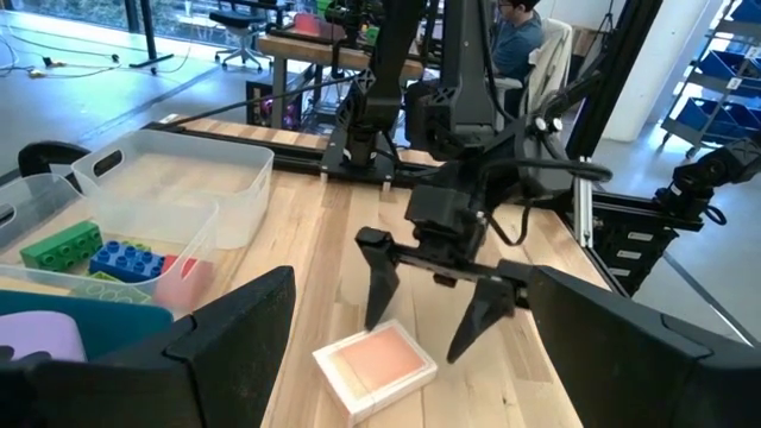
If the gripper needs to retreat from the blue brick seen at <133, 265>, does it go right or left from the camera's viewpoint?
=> Right
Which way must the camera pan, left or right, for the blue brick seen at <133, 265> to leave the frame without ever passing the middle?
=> Right
